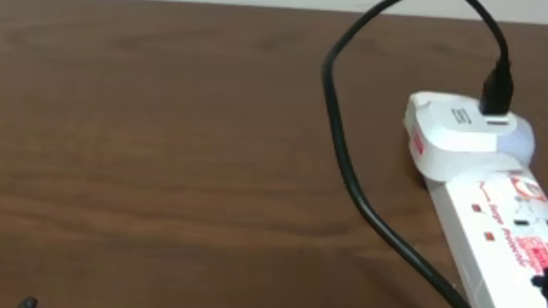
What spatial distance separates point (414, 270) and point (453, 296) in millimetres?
32

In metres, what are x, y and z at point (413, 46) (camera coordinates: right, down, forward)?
(0.136, -0.106, 0.546)

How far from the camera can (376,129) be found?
427 mm

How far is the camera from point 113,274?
0.307 m

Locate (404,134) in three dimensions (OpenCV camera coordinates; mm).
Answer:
(97, -15, 425)

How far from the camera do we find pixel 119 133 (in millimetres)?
407

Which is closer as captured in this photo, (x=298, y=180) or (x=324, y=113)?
(x=298, y=180)

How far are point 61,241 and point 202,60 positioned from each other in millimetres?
230

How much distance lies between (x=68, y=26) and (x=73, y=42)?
0.033 meters

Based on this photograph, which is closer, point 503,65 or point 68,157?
point 503,65

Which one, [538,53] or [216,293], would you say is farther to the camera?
[538,53]

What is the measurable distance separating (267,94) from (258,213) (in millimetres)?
139

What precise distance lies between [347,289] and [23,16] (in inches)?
17.07

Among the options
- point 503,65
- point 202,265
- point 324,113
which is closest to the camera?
point 202,265

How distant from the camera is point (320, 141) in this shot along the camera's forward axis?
0.412 m

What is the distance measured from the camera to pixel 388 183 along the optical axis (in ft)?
1.246

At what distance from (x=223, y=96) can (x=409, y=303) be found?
224mm

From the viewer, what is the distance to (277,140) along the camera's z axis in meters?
0.411

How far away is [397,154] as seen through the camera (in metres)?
0.405

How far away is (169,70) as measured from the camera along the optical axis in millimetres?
483

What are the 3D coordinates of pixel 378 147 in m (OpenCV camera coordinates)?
(0.075, -0.006, 0.411)

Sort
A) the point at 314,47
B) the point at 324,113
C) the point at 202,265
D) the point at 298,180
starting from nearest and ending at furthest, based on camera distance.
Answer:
1. the point at 202,265
2. the point at 298,180
3. the point at 324,113
4. the point at 314,47

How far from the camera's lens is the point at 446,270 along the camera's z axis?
324 millimetres
